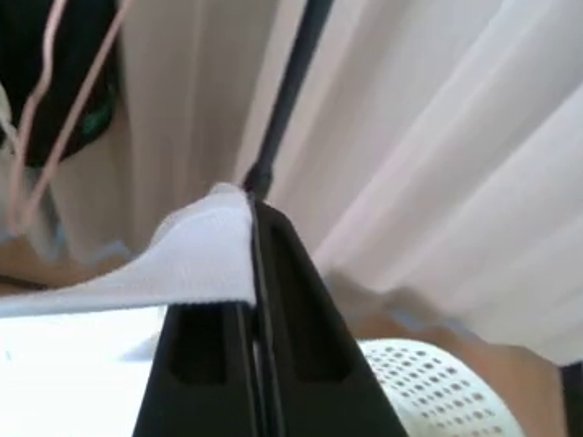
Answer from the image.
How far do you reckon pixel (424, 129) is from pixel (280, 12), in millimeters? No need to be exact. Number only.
292

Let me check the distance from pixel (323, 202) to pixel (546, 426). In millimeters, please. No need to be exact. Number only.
935

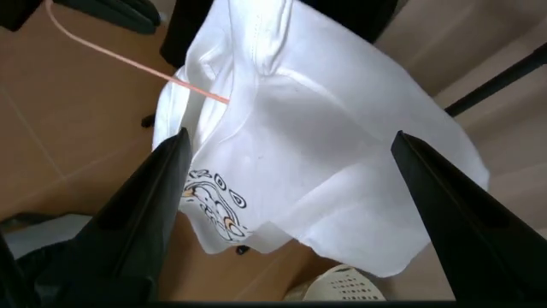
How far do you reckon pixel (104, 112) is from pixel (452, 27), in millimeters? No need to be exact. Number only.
1370

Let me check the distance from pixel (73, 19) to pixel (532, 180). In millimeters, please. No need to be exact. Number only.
1964

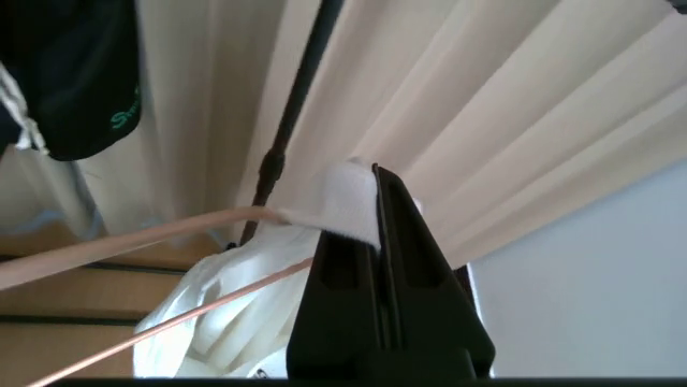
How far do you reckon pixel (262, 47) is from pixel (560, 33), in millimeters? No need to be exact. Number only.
483

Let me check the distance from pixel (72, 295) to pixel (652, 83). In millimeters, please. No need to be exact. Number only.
1521

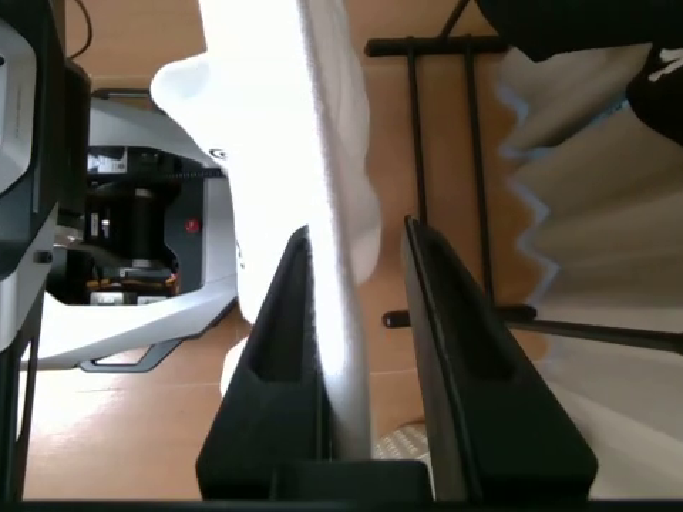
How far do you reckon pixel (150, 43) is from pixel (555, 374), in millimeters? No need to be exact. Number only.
1431

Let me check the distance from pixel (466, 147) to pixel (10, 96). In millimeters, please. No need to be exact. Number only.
1160

